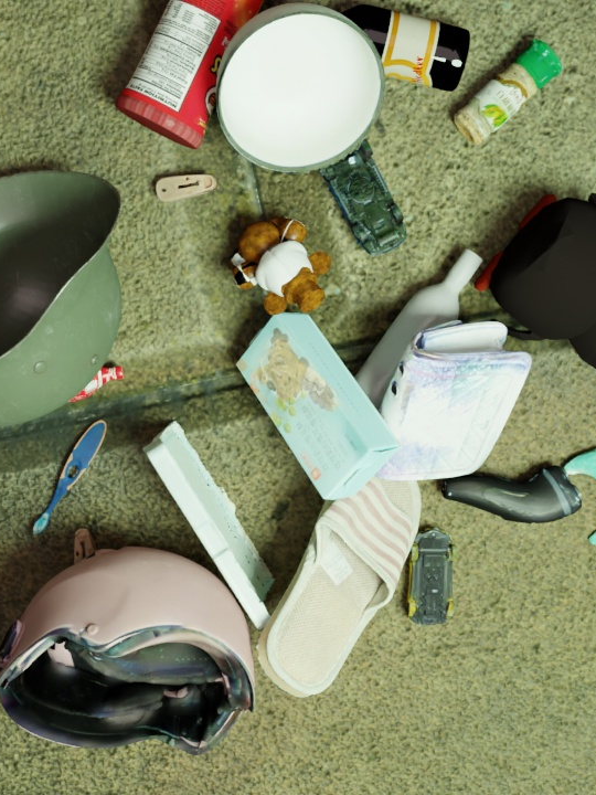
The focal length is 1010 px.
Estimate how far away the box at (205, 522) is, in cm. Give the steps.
Edges: (155, 437), (268, 618)
Actual span ~ 20.5 cm
Span in the image = sqrt((268 - 155)**2 + (618 - 437)**2) = 213 px
Depth = focal length * actual span / span in the image = 1010 * 20.5 / 213 = 97.2 cm
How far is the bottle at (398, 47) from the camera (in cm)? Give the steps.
Edges: (342, 12), (469, 44)
Actual span ~ 12.5 cm
Span in the image = sqrt((469 - 342)**2 + (44 - 12)**2) = 131 px
Depth = focal length * actual span / span in the image = 1010 * 12.5 / 131 = 96.4 cm
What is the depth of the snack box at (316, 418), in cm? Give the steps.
Edges: (265, 324), (369, 479)
Actual span ~ 17.7 cm
Span in the image = sqrt((369 - 265)**2 + (479 - 324)**2) = 187 px
Depth = focal length * actual span / span in the image = 1010 * 17.7 / 187 = 95.6 cm
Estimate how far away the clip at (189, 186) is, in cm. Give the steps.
Edges: (154, 191), (216, 182)
Actual span ~ 6.1 cm
Span in the image = sqrt((216 - 154)**2 + (191 - 182)**2) = 63 px
Depth = focal length * actual span / span in the image = 1010 * 6.1 / 63 = 97.8 cm
